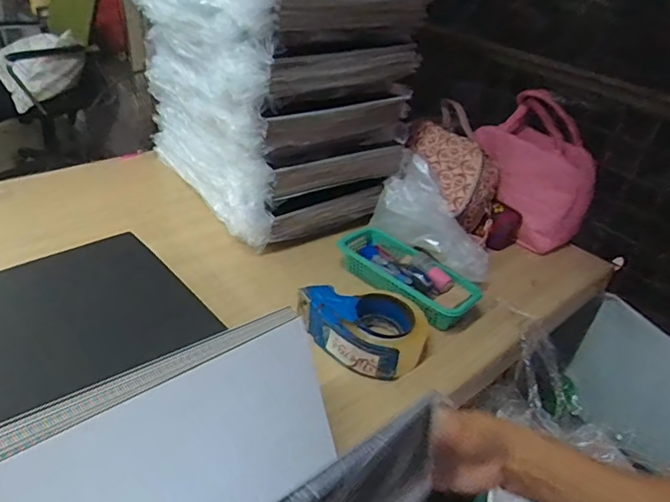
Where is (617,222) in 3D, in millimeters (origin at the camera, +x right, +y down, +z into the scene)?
(566, -57, 1007)

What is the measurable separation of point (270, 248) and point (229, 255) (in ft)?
0.23

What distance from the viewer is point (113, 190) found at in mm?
1017

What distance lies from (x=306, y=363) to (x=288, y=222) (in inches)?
15.86

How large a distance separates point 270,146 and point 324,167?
132mm

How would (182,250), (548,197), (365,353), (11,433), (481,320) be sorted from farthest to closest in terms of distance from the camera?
(548,197) → (182,250) → (481,320) → (365,353) → (11,433)

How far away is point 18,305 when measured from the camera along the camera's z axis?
1.947 ft

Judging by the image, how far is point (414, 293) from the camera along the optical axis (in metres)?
0.73

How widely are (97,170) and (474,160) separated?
2.535 ft

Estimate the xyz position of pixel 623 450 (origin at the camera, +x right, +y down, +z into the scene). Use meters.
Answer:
(0.478, 0.331, 0.833)

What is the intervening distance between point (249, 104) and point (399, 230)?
0.33 meters

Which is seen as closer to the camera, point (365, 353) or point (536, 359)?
point (365, 353)

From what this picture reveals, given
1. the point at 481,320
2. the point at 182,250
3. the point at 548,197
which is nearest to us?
the point at 481,320

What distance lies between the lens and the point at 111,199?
99.0 centimetres

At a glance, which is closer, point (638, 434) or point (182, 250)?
point (182, 250)

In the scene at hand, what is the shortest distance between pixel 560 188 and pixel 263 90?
23.55 inches

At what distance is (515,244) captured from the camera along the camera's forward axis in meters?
0.97

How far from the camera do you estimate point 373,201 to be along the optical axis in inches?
36.72

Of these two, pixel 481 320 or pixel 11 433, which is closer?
pixel 11 433

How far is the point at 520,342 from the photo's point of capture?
0.76m

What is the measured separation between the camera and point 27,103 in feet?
8.04

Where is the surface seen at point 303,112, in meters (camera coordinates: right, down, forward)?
(-0.047, -0.207, 0.749)

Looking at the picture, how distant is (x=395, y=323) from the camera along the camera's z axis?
692 mm
